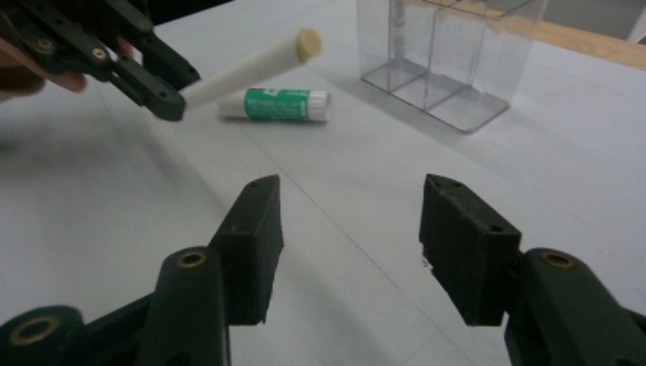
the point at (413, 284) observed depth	17 centimetres.
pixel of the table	(92, 229)
